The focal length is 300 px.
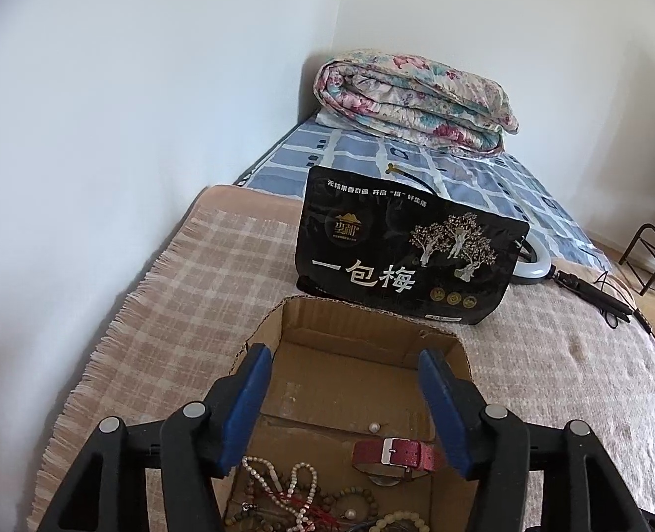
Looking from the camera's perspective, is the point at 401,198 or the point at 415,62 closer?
the point at 401,198

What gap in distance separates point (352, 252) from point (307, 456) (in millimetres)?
197

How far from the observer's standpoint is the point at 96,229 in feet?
0.792

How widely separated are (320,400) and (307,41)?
1011mm

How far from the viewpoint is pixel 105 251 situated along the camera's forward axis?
26.2 centimetres

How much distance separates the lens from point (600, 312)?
0.397 metres

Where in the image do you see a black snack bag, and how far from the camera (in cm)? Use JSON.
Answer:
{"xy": [406, 253], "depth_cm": 30.5}

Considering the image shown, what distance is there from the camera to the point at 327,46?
108.9 centimetres

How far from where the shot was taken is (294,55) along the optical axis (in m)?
0.716

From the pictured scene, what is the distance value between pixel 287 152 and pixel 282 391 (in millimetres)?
653

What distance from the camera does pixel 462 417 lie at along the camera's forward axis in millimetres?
70

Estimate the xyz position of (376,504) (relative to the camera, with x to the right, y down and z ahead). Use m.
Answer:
(0.034, 0.179, 0.175)

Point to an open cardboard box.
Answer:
[451,352]

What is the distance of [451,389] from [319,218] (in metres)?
0.234

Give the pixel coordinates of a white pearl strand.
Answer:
(303,511)

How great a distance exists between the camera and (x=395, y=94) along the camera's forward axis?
2.935ft

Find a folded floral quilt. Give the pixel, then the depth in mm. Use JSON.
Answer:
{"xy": [416, 100], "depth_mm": 899}

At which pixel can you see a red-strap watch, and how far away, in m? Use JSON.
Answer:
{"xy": [399, 453], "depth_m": 0.165}

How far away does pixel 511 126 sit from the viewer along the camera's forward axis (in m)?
0.871

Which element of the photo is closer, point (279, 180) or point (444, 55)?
point (279, 180)

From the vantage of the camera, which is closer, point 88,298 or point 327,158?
point 88,298

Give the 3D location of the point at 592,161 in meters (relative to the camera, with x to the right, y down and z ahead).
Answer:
(1.582, -0.646, 1.223)
